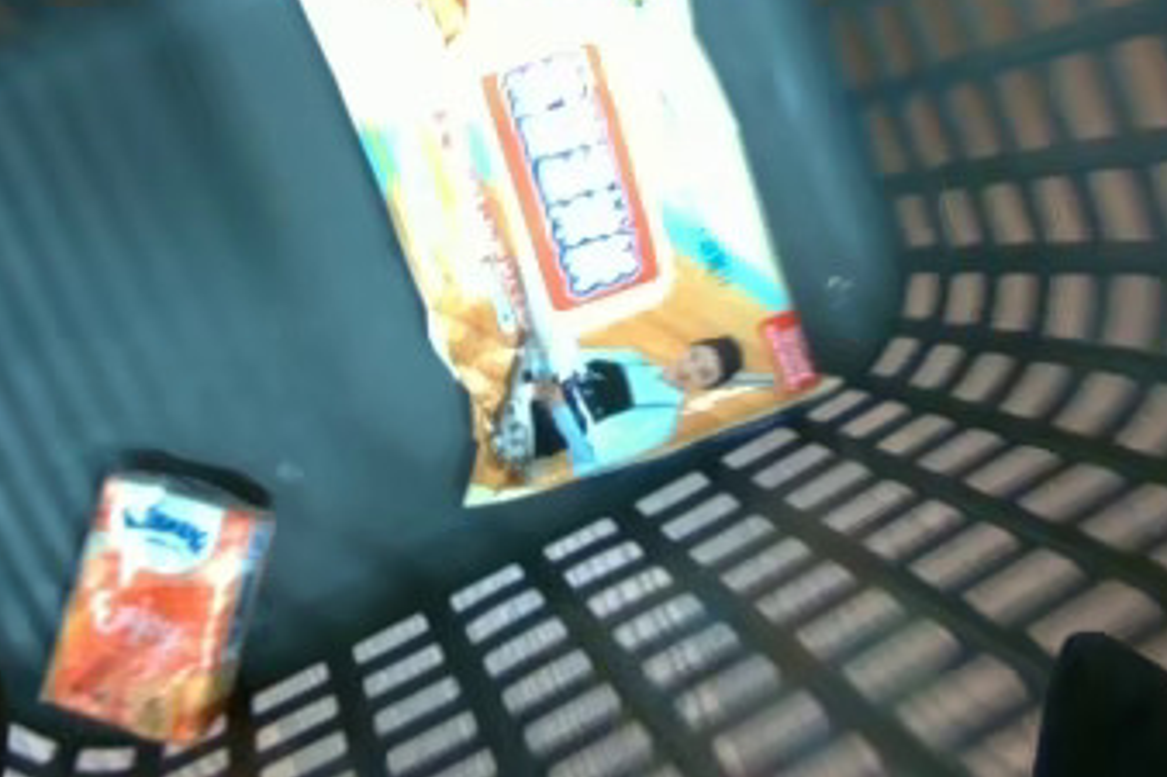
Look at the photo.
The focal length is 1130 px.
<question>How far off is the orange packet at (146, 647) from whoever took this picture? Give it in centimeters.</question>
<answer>About 34.8cm</answer>
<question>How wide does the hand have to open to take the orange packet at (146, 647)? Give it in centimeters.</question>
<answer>About 5.4cm</answer>
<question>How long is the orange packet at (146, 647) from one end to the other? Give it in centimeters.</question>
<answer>About 7.9cm</answer>
